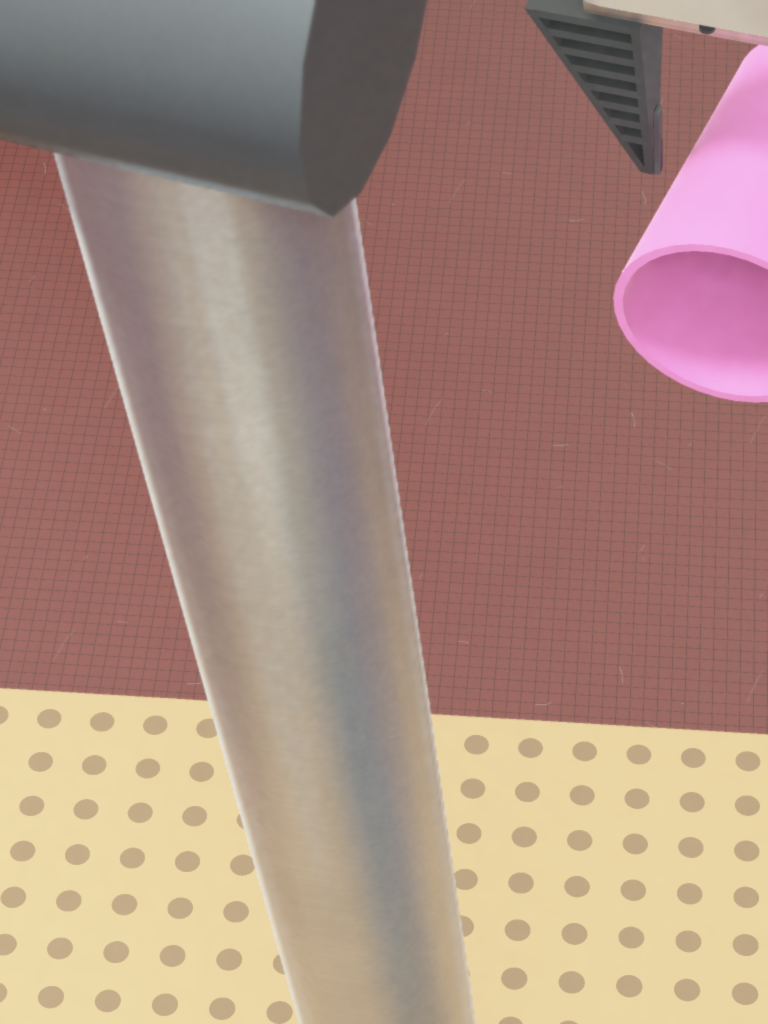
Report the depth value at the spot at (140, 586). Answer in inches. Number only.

93.6

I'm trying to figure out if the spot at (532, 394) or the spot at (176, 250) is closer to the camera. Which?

spot at (176, 250)

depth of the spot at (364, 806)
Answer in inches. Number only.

22.2

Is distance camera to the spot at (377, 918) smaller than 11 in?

no

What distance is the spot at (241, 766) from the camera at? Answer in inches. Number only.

22.0

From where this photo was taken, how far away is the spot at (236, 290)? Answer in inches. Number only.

16.5

